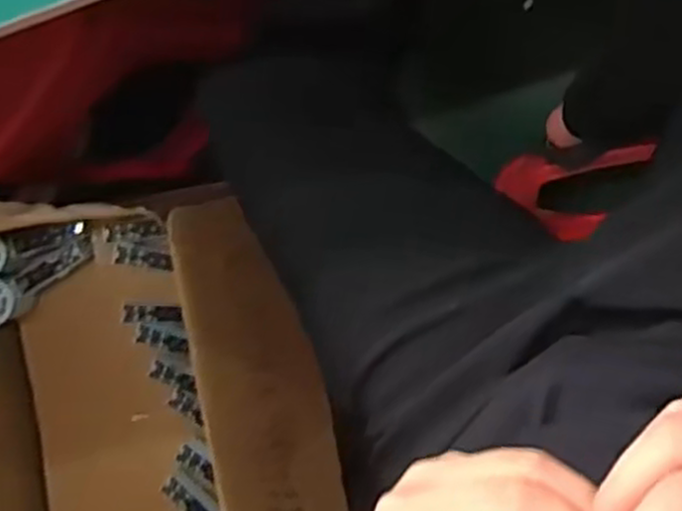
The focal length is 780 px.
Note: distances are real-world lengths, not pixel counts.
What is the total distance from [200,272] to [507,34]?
57.1 cm

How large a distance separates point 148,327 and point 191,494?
0.228 m

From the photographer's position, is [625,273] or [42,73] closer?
[625,273]

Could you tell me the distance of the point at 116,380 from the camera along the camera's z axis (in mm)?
1143

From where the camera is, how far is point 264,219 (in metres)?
0.729

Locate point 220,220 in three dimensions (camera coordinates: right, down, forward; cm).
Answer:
(-13.2, -4.7, 96.1)

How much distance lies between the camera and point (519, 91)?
1179mm

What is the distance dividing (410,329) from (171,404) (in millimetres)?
584

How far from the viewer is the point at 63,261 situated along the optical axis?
115.4cm

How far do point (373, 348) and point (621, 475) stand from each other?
366 millimetres

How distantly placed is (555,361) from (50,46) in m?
0.616

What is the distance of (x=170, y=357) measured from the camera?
1121 mm

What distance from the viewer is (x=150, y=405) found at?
1.132 m

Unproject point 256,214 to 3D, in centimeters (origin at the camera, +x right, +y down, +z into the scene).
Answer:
(-7.0, -4.1, 73.4)

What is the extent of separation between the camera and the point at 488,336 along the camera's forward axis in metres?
0.584

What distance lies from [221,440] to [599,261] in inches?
21.42

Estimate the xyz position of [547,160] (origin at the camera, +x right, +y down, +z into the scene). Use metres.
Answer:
(0.290, -0.131, 1.051)

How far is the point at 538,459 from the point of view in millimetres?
315

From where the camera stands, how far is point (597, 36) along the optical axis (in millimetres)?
1106
